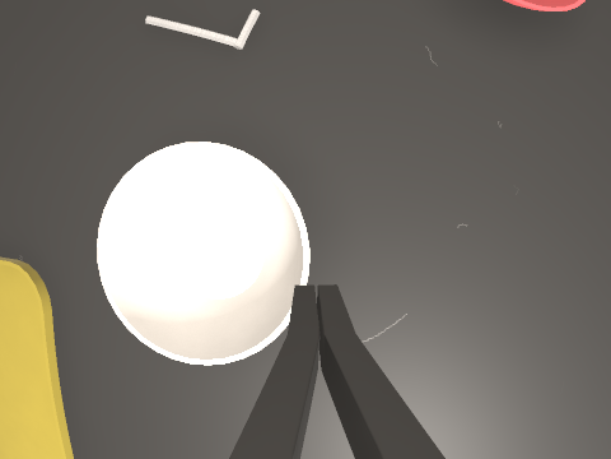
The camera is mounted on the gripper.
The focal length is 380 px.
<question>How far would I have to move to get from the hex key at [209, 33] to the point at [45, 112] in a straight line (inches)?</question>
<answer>5.1 in</answer>
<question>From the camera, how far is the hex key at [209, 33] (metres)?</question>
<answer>0.203 m</answer>
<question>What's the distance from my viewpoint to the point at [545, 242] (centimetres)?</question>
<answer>21.0 cm</answer>
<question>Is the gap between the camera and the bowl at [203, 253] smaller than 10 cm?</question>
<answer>No</answer>
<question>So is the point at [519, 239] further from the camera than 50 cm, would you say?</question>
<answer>No</answer>
